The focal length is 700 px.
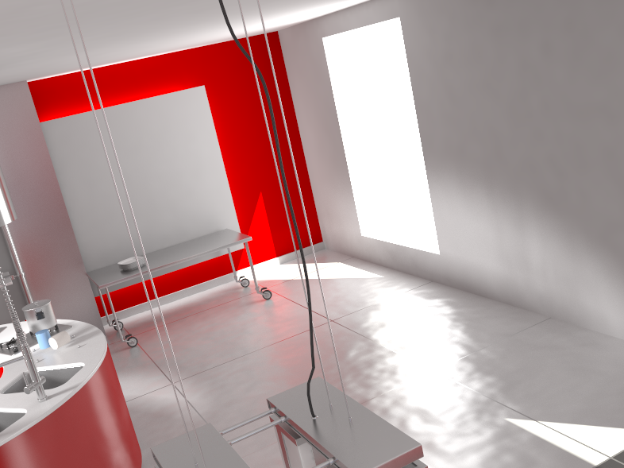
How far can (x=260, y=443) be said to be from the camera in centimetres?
443

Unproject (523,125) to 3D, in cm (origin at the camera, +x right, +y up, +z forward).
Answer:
(149, 76, 502)

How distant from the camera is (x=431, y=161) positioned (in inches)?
241

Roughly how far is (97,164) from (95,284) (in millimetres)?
1248

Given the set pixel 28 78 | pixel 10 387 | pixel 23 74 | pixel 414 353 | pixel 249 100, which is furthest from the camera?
pixel 249 100

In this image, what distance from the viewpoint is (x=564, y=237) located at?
4973 mm

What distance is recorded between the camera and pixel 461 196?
19.3 feet

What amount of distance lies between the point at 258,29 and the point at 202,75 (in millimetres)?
1057

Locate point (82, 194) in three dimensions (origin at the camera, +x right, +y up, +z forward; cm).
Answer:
(-228, 39, 698)

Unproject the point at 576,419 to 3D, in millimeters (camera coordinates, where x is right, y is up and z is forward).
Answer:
(1496, -1045, 3967)

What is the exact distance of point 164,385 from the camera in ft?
18.5

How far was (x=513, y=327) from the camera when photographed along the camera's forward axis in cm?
531

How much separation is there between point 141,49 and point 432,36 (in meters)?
2.39

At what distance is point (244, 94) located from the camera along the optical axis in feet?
26.0

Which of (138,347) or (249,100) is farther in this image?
(249,100)

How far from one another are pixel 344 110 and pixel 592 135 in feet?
10.8

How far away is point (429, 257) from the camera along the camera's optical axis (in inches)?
260

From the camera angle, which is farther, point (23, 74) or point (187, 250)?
point (187, 250)

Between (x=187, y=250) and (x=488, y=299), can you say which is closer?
(x=488, y=299)

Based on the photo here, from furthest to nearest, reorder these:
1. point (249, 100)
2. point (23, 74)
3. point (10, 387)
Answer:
point (249, 100)
point (23, 74)
point (10, 387)

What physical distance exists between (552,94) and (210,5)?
238 centimetres

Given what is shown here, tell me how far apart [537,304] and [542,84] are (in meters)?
1.70

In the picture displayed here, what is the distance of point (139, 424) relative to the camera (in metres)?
5.05
